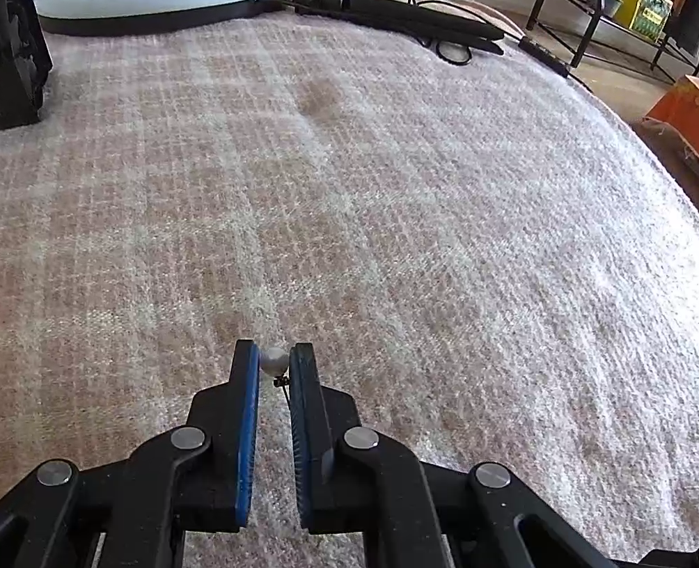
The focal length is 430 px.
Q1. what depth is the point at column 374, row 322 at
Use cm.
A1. approx. 17.5 centimeters

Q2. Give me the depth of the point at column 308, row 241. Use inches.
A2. approx. 7.5 inches

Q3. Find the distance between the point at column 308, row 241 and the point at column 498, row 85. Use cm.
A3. approx. 26.8 centimeters

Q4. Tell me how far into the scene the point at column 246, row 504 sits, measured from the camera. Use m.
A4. approx. 0.071 meters

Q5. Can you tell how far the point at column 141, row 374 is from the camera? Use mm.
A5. approx. 138 millimeters

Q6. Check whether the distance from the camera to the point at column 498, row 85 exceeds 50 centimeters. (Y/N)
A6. N

